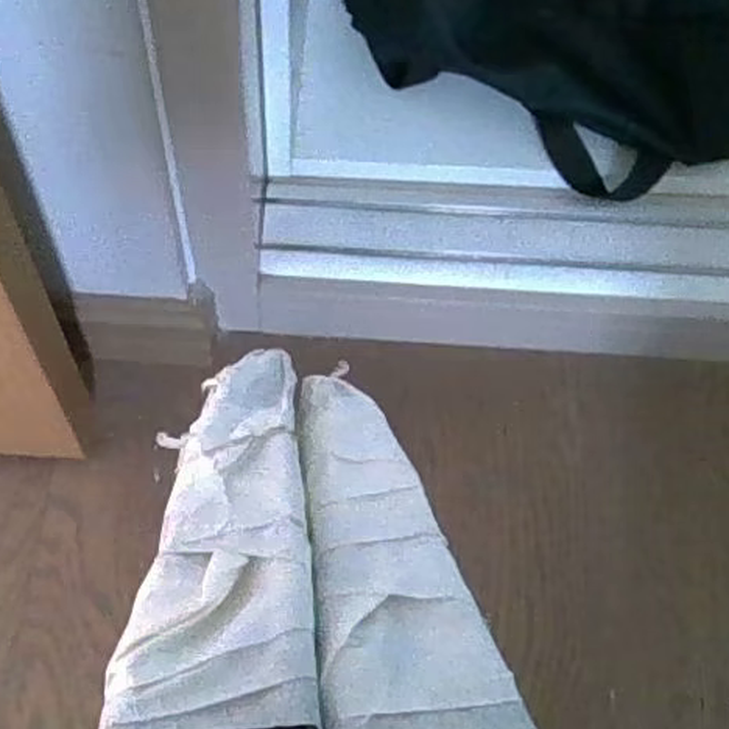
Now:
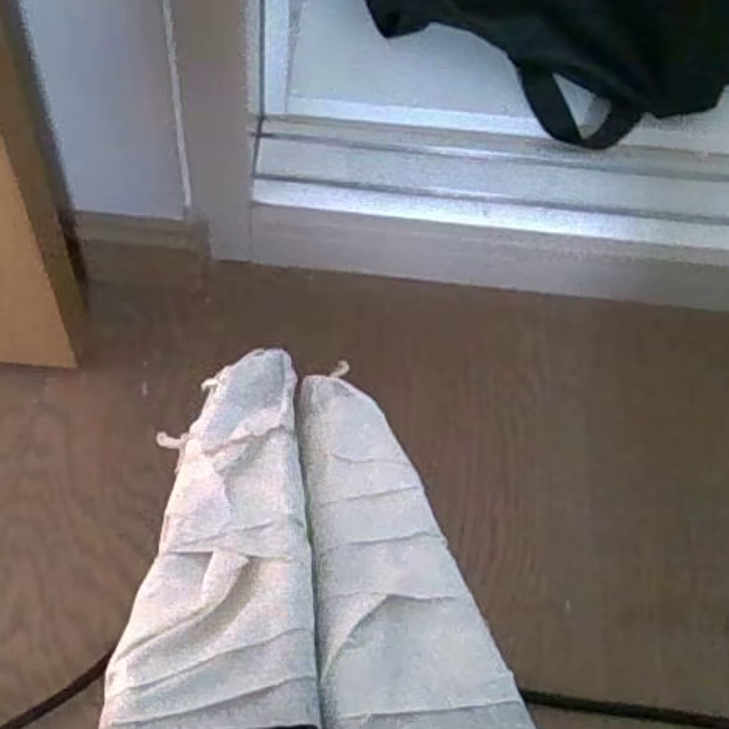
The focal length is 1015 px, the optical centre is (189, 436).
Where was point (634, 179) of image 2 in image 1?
[664, 232]
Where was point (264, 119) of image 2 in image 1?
[267, 182]
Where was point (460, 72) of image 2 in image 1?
[474, 125]
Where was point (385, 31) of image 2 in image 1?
[393, 83]
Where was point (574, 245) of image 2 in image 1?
[603, 305]
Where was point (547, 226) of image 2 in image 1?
[574, 287]
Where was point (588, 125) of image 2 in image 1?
[613, 176]
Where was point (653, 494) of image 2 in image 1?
[698, 569]
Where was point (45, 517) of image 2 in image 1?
[59, 619]
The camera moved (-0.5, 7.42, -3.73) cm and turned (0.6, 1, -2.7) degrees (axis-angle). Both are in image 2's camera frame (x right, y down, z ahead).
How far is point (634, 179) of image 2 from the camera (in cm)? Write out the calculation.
Same point in image 1: (664, 232)
Lens distortion: small
With the camera's turn undone = (664, 232) rotated by (-0.6, -1, 2.7) degrees = (650, 267)
Parallax in y = 267 − 179 = 88 px
Pixels from centre = 267 − 436 = -169 px
Depth = (focal length × move down − pixels from centre × move ahead) ÷ parallax = (1015 × 7.42 − (-169) × (-3.73)) ÷ 88 = (7531.3 − 630.37) ÷ 88 = 6900.93 ÷ 88 = 78.4 cm
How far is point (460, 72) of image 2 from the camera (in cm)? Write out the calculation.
Same point in image 1: (474, 125)
Lens distortion: small
With the camera's turn undone = (474, 125) rotated by (-0.6, -1, 2.7) degrees = (468, 151)
Parallax in y = 151 − 72 = 79 px
Pixels from centre = 151 − 436 = -285 px
Depth = (focal length × move down − pixels from centre × move ahead) ÷ parallax = (1015 × 7.42 − (-285) × (-3.73)) ÷ 79 = (7531.3 − 1063.05) ÷ 79 = 6468.25 ÷ 79 = 81.9 cm
